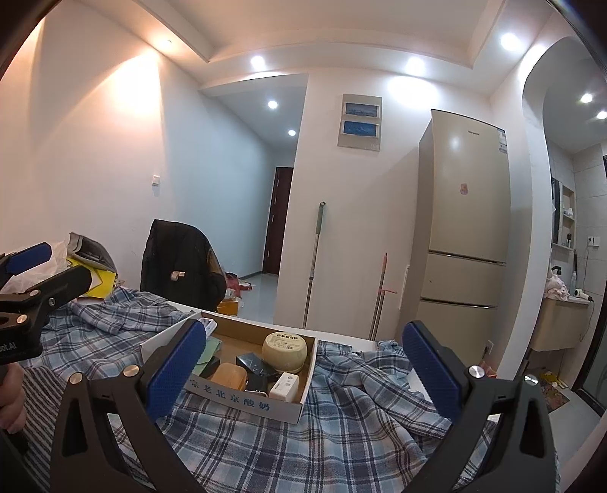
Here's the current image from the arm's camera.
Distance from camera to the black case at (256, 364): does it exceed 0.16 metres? Yes.
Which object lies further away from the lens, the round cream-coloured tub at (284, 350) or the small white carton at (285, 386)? I'd go with the round cream-coloured tub.
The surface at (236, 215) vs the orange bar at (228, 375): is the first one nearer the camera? No.
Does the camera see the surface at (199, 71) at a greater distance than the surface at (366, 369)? Yes.
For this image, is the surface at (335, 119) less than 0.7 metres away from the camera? No.
